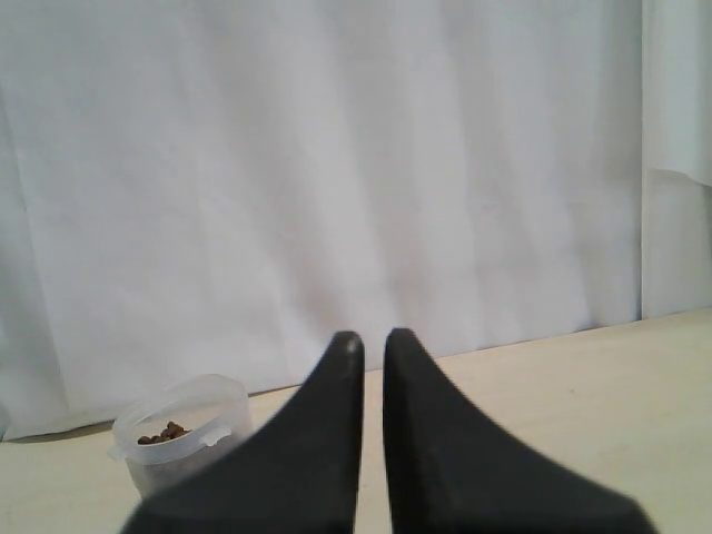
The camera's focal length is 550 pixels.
In terms of depth, which comes first from the camera: the point at x=328, y=217 or the point at x=673, y=425?
Answer: The point at x=673, y=425
I need to know if the point at x=656, y=156 is closer than 0.5 m to the camera.
Answer: Nope
How far apart are the point at x=607, y=423 and the point at x=314, y=151 in real space, point to point? Roughly is fine.
Answer: About 0.44 m
Tell me the distance from the viewpoint to the point at x=607, y=423. Roughly is fine.
Answer: About 0.55 m
Quick one: depth of the point at x=85, y=347? Roughly is fine.
Answer: About 0.72 m
Which is at a greater distance from the camera, the point at x=393, y=365 or the point at x=314, y=151?
Answer: The point at x=314, y=151
Estimate how far the point at x=673, y=425 lies from the point at x=328, y=217 in the physical scene. Roughly is fine.
Answer: About 0.43 m
